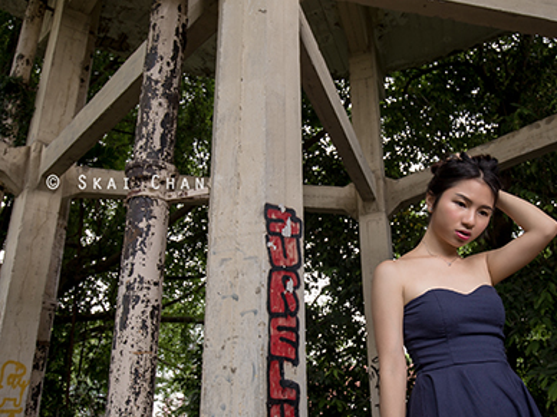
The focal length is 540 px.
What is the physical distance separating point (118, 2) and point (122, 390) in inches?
247

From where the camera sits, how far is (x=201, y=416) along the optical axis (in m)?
2.73

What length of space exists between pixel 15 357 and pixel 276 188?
4.64 meters

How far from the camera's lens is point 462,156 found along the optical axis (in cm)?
185

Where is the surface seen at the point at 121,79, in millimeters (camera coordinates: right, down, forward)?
(-1400, -1166, 5059)

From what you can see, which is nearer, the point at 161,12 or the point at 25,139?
the point at 161,12

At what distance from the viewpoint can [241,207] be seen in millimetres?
2963

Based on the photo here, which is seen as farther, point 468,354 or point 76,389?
point 76,389

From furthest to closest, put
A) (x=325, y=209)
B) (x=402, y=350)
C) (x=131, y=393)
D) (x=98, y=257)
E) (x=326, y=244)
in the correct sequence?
(x=98, y=257)
(x=326, y=244)
(x=325, y=209)
(x=131, y=393)
(x=402, y=350)

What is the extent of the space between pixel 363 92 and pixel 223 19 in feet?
15.5

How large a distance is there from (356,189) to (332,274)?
2439 mm

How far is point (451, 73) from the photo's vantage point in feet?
29.7

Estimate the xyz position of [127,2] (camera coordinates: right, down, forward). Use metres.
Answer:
(-2.15, -2.98, 8.09)

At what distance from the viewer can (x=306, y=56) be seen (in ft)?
14.4

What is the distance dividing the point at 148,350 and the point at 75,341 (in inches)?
400

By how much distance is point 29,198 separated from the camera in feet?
21.3

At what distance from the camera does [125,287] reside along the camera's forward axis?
12.4 ft

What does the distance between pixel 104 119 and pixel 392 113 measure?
18.7 ft

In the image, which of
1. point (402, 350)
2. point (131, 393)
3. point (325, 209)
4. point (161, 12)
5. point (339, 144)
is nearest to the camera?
point (402, 350)

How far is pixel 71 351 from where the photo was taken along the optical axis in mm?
11736

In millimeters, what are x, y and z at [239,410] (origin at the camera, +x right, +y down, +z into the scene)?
(-184, 987, 2650)

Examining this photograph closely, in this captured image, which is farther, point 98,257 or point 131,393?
point 98,257

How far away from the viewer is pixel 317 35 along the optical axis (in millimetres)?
8521
